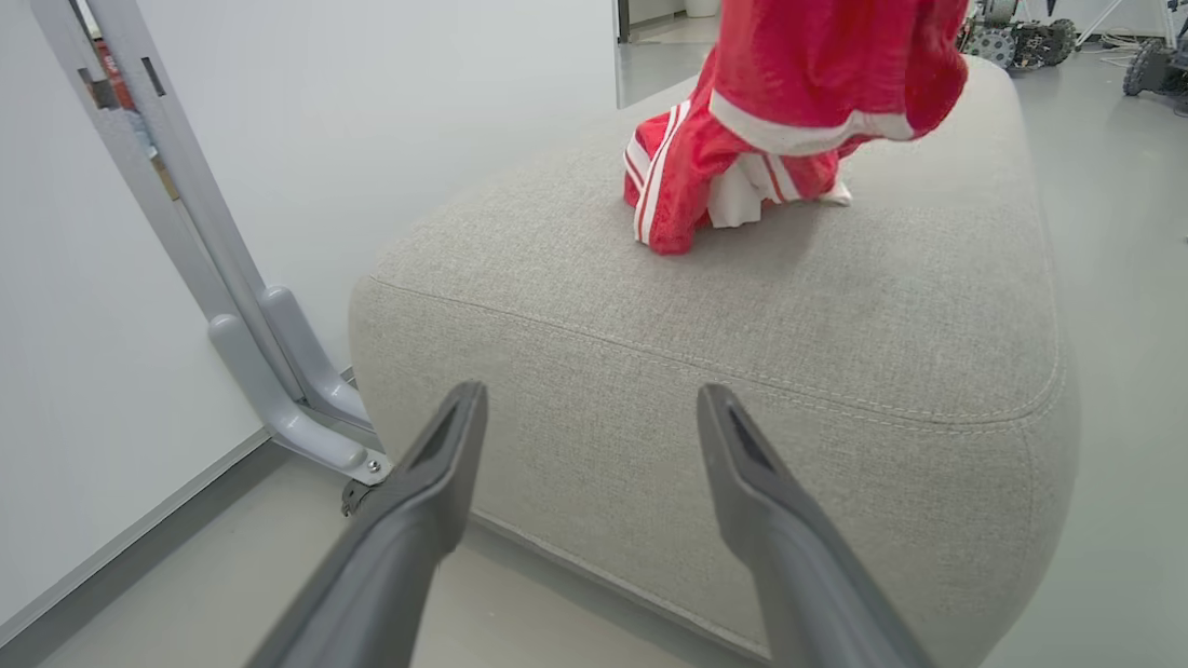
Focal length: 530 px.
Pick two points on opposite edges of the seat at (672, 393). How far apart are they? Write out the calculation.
Physical size ≈ 52.1 cm
Endpoints: (371, 416), (1076, 364)
Size in the image = sqrt((1076 - 371)^2 + (416 - 364)^2) = 707 px
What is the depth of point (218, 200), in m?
0.578
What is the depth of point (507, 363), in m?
0.373
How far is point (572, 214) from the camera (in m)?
0.429
